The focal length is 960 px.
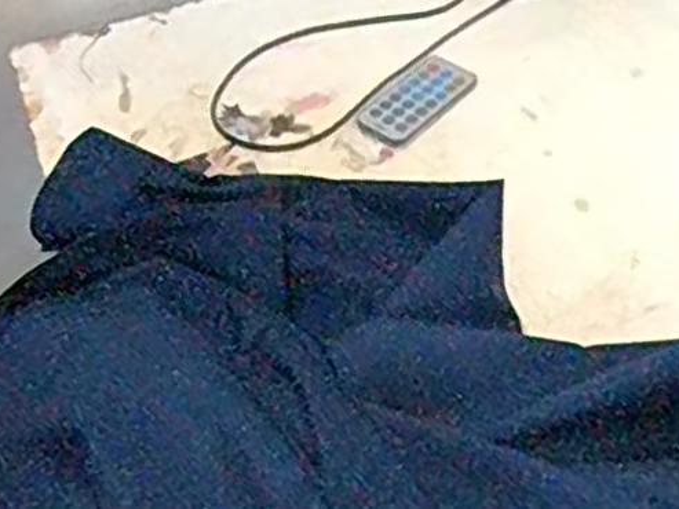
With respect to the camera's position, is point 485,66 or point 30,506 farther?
point 485,66

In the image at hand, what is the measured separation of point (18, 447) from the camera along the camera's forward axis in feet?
1.380

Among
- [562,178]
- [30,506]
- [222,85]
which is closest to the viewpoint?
[30,506]

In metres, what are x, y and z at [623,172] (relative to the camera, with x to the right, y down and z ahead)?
(0.174, -0.050, 0.594)

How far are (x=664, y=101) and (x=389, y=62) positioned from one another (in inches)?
7.17

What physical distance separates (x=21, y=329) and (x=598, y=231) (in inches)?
12.80

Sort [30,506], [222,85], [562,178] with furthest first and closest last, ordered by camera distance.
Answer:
[222,85] → [562,178] → [30,506]

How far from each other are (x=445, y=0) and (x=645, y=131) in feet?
0.580

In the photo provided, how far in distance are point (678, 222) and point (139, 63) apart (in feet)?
1.219

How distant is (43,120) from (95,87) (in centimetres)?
4.5

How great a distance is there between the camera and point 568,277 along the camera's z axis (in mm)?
535

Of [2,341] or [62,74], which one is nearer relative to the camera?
[2,341]

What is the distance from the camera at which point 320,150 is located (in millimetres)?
610

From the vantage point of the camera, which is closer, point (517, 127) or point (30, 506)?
point (30, 506)

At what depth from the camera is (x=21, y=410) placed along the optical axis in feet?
1.395

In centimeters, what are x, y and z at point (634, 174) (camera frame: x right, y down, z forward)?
(18.0, -4.9, 59.2)

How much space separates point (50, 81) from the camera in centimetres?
66.3

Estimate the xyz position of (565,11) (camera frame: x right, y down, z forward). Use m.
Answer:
(0.162, -0.174, 0.692)

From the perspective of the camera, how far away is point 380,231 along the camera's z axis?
512 mm

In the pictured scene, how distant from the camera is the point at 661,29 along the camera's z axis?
676 mm

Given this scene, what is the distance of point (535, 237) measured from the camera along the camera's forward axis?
0.554 metres

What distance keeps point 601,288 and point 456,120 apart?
15.6 cm
